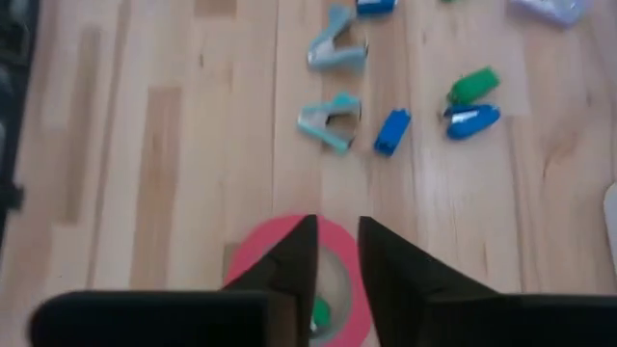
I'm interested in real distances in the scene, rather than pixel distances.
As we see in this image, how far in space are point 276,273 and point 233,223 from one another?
0.737 feet

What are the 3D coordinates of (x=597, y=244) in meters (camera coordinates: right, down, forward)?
(0.221, 0.053, 0.238)

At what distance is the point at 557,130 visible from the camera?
10.06 inches

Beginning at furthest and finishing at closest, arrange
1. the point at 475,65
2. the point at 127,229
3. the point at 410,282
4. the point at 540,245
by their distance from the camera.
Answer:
the point at 127,229 > the point at 475,65 > the point at 540,245 > the point at 410,282

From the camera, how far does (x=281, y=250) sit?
3.04 inches

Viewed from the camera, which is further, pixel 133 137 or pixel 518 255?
pixel 133 137

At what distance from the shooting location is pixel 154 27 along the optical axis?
0.327 m

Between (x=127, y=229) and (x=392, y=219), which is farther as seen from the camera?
(x=127, y=229)

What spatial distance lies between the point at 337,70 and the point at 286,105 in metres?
0.057

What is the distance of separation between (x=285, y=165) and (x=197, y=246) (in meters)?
0.108

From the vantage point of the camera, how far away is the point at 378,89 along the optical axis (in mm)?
283

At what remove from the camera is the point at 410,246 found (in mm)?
78

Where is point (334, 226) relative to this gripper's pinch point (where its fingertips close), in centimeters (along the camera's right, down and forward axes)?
(0.9, 2.1, 13.4)

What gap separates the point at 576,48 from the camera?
10.39 inches

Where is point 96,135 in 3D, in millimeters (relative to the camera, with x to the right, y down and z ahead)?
(-215, -41, 316)

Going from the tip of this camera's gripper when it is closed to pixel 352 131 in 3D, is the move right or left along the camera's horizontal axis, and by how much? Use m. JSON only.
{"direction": "right", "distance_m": 0.028}

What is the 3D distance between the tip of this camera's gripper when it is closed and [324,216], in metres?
0.162

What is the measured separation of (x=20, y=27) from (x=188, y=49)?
185 mm

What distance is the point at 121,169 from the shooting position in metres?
0.305

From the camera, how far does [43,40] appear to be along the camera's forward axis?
1.130 ft

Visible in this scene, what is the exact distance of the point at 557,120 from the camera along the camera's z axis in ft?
0.842

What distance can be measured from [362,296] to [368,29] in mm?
236

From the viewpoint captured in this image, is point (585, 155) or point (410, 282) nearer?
point (410, 282)

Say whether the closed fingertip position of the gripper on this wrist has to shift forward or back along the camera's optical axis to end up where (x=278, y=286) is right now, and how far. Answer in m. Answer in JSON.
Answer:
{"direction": "back", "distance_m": 0.049}

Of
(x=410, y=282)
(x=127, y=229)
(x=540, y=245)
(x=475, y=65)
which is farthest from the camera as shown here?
(x=127, y=229)

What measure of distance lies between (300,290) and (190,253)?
0.245 metres

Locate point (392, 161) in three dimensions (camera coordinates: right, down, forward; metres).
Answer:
(0.073, -0.012, 0.270)
